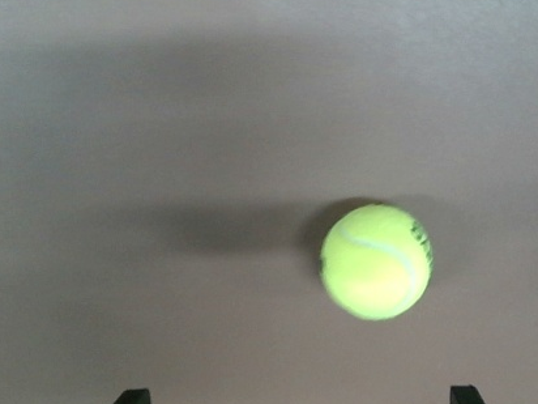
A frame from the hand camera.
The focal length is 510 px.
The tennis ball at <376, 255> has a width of 6 centimeters.
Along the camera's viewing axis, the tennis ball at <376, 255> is 28 centimeters out.
